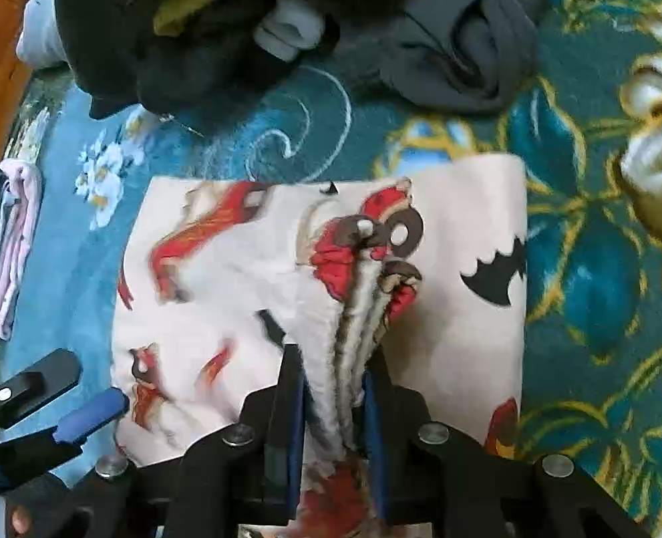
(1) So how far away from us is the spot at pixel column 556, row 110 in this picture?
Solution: approximately 0.153 m
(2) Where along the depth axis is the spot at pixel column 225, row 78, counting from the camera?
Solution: approximately 0.230 m
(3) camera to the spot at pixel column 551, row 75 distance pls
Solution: approximately 0.155 m
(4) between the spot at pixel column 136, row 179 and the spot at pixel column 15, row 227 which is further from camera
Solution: the spot at pixel column 15, row 227
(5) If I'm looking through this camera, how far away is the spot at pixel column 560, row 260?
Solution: approximately 0.145 m
